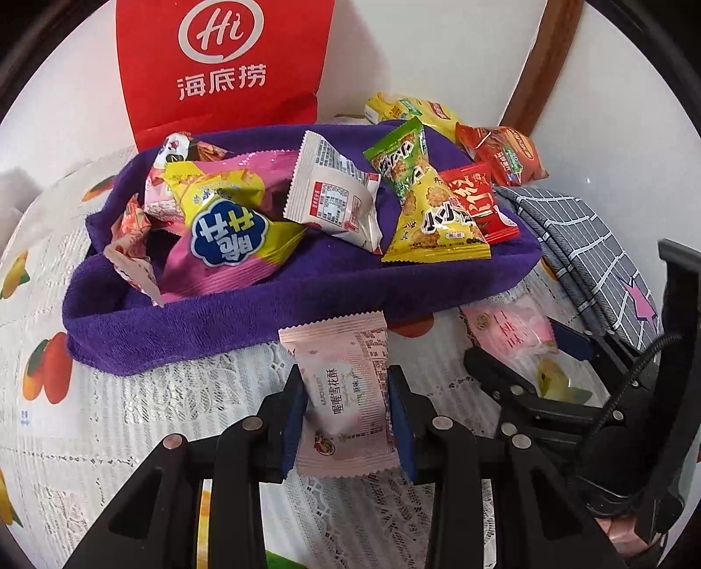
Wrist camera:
the point at <318, 120> vs the pale pink snack packet seen at <345, 394>, which is further away
Tell me briefly.

I'd go with the point at <318, 120>.

the point at <394, 139> vs the purple fabric tray seen at <262, 315>, which is further away
Tell me briefly.

I'd go with the point at <394, 139>.

the point at <342, 306> vs the point at <306, 403>, which is further away
Tell me briefly.

I'd go with the point at <342, 306>.

Length of the straight line joining the point at <319, 339> and the purple fabric tray seen at <262, 315>? Tell me briefly.

Just about 2.9 centimetres.

How distant is the point at <306, 403> from the pale pink snack packet seen at <345, 394>? Tell me briefly.

roughly 1.7 centimetres

